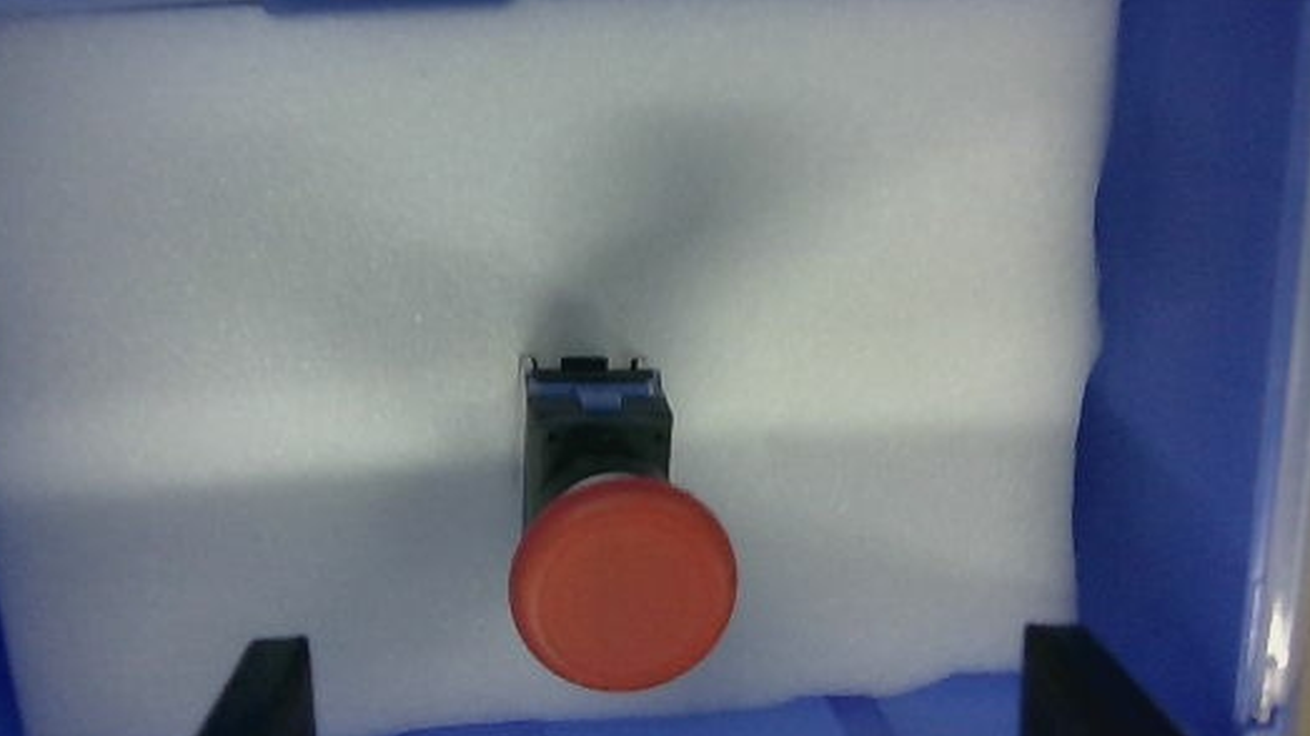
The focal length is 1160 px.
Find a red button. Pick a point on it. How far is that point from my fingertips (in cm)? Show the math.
Where the fingertips would meet: pixel (659, 657), depth: about 16.0 cm
Red button: pixel (622, 589), depth: about 19.1 cm
Ahead = object depth - fingertip depth = 19.1 - 16.0 = 3.1 cm
Right of the fingertips: about -0.4 cm
Down from the fingertips: about 0.0 cm
Total distance = sqrt(ahead^2 + right^2 + down^2) = sqrt(3.1^2 + (-0.4)^2 + 0.0^2) = 3.1 cm
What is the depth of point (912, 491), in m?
0.27
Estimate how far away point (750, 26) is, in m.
0.24
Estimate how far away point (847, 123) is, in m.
0.25
